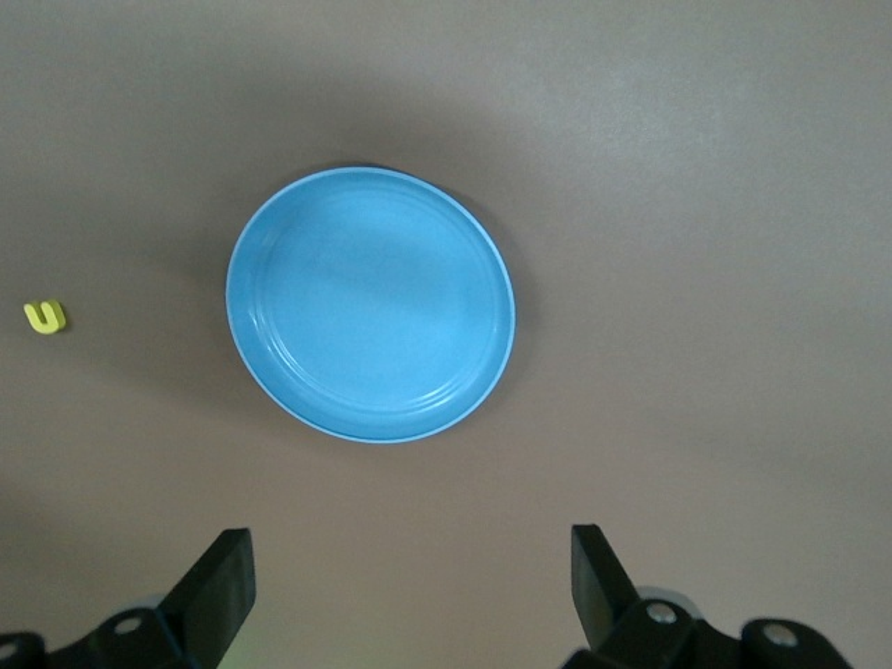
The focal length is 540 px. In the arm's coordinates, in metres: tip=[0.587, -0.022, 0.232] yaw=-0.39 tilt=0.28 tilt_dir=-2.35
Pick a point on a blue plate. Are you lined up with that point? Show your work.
Blue plate: pixel (370, 298)
Where the gripper would land: (464, 303)
Gap right in the picture ≈ -0.067 m
Gap up in the picture ≈ 0.003 m
Picture right, in the arm's axes = (cos(yaw), sin(yaw)) = (cos(-0.39), sin(-0.39)) = (0.925, -0.380)
Picture up, in the arm's axes = (-sin(yaw), cos(yaw)) = (0.380, 0.925)
Move = gap right × picture right + gap up × picture up = -0.067 × (0.925, -0.380) + 0.003 × (0.380, 0.925) = (-0.061, 0.028) m
Target = tip + move = (0.587, -0.022) + (-0.061, 0.028) = (0.526, 0.006) m
Distance to move = √((-0.061)² + 0.028²) = 0.067 m
Lined up (within 0.02 m)? 0.067 ≥ 0.02, so no
